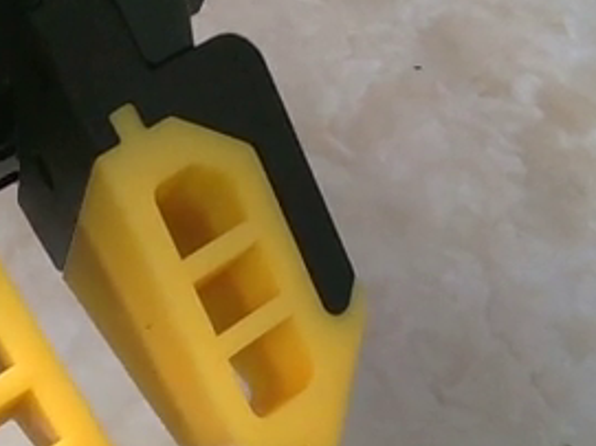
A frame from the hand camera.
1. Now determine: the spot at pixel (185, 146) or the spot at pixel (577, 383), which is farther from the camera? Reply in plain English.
The spot at pixel (577, 383) is farther.
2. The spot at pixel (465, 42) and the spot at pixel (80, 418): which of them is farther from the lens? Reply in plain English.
The spot at pixel (465, 42) is further.
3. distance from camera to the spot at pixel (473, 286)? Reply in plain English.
Somewhere near 41.4 cm.
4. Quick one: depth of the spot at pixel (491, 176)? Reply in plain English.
Approximately 45.9 cm.
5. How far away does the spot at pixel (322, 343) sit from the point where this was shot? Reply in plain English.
It's about 11.7 cm away.
